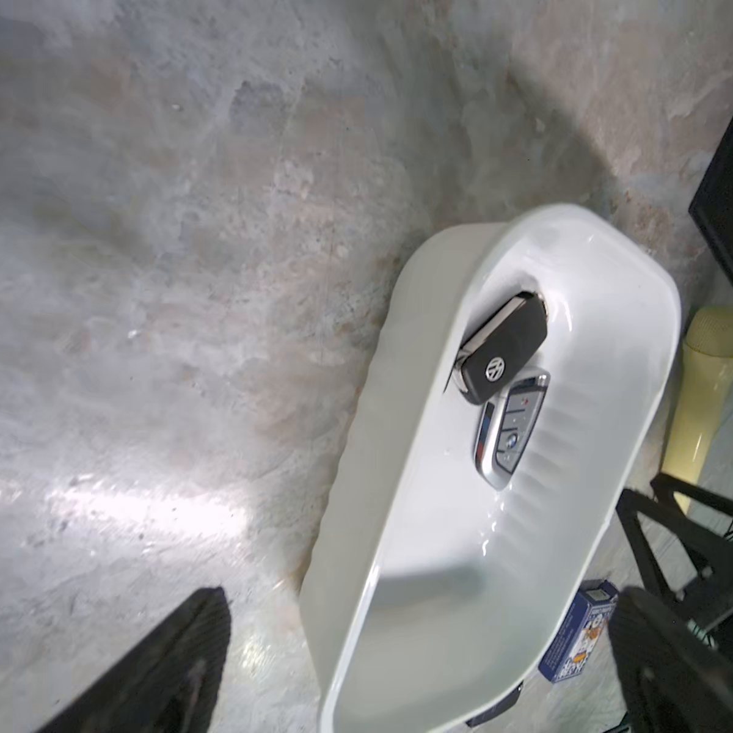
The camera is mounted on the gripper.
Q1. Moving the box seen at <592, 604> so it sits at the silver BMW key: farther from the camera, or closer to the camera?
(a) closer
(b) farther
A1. a

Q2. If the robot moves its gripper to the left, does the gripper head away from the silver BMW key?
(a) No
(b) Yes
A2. b

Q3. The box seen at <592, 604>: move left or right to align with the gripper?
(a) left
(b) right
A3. a

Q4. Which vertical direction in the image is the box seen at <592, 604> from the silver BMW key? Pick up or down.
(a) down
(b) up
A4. a

